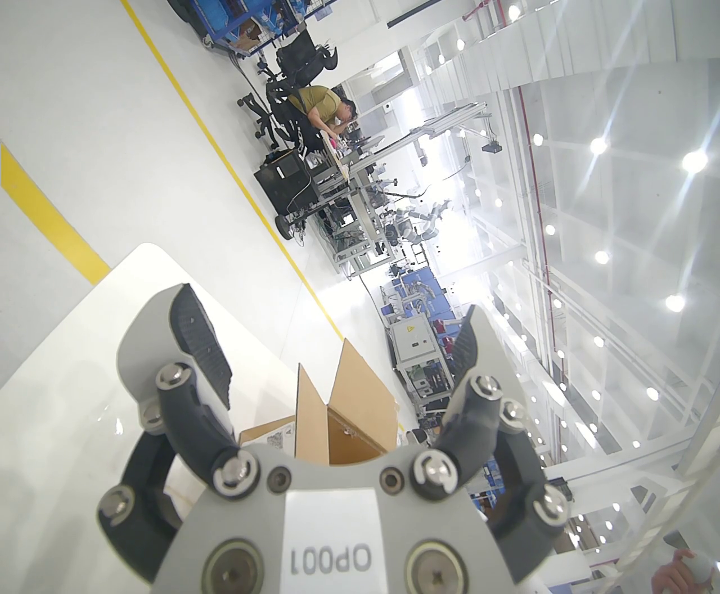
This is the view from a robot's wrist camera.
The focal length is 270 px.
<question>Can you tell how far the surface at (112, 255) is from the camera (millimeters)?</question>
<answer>The depth is 1058 mm.</answer>
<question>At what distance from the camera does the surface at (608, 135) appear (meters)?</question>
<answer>The surface at (608, 135) sits about 3.362 m away.</answer>
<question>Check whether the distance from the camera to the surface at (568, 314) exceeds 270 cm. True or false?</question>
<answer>True</answer>
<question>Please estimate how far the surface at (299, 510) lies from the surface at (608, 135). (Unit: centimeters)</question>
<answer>Roughly 539.4 cm in a straight line.</answer>
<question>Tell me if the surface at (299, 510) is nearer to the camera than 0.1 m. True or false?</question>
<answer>True</answer>
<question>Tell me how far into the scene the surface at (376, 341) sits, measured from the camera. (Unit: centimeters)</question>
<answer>That's 467.5 cm.</answer>
